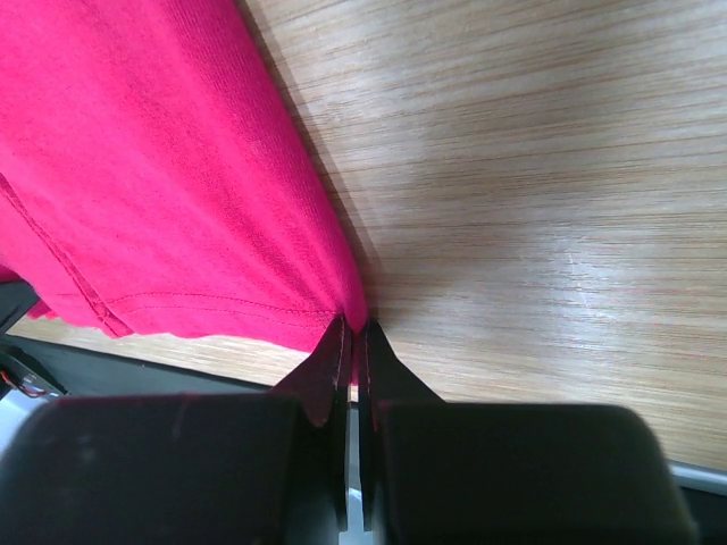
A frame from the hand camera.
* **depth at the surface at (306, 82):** 4 in
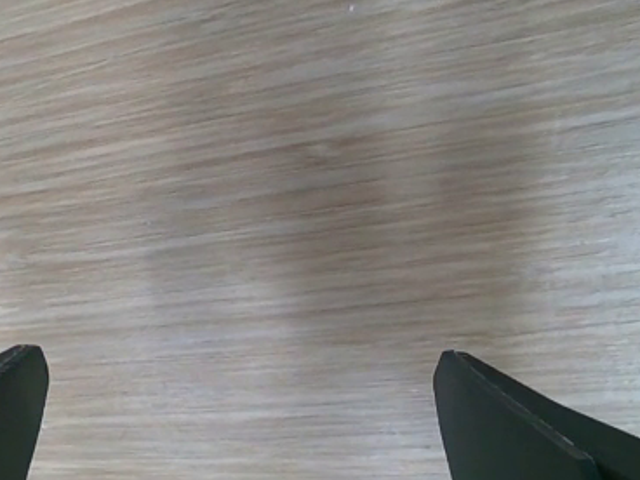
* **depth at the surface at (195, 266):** 8 in
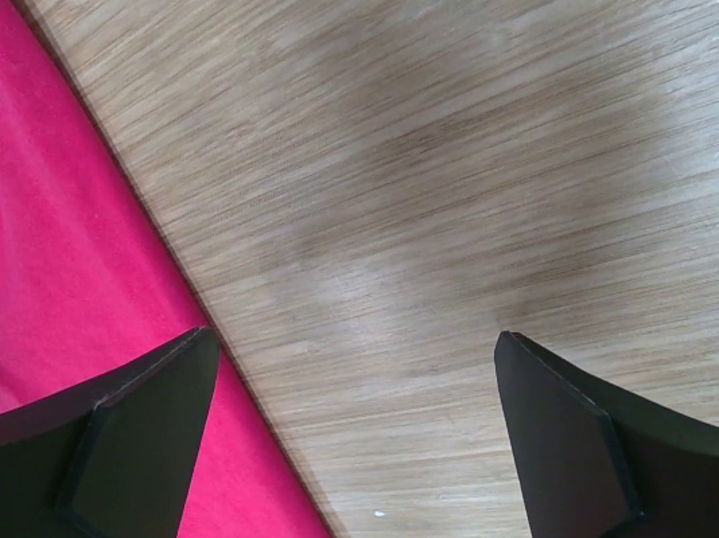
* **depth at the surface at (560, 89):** 5 in
